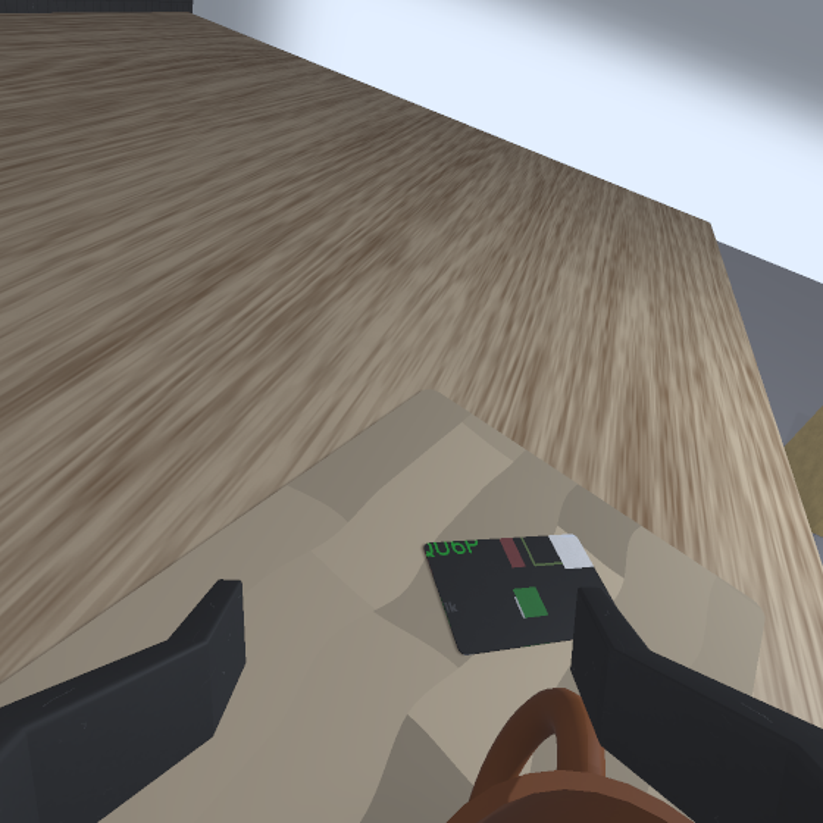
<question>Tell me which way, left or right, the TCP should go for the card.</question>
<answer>Right</answer>
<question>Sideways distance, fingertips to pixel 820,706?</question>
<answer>185 millimeters right</answer>
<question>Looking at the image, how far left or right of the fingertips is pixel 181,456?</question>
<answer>106 millimeters left</answer>
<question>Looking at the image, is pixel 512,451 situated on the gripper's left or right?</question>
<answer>Right</answer>
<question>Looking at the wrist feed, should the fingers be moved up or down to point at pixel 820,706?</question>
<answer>Down</answer>
